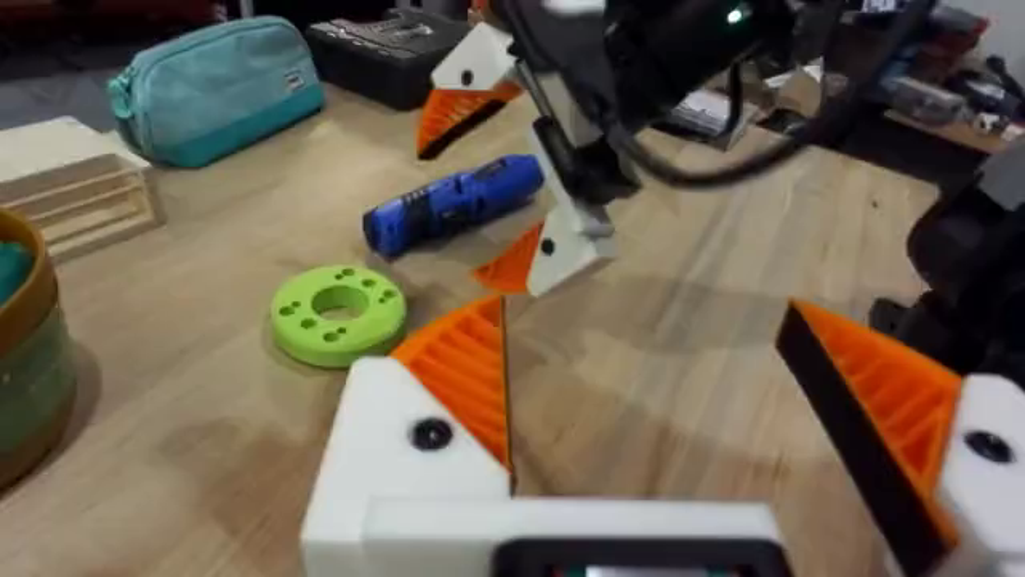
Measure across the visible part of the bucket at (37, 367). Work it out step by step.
Actual size ≈ 11.4 cm
Edge pixels: (37, 231), (37, 464)
Size in pixels = 464 - 231 = 233 px
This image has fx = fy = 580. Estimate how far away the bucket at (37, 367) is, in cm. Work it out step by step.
Depth = focal length · actual size / size in pixels = 580 · 11.4 / 233 = 28.4 cm
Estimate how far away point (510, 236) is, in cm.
53.1
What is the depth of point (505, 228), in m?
0.54
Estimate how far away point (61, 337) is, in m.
0.29
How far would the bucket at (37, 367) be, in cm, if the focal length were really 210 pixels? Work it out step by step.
Depth = focal length · actual size / size in pixels = 210 · 11.4 / 233 = 10.3 cm
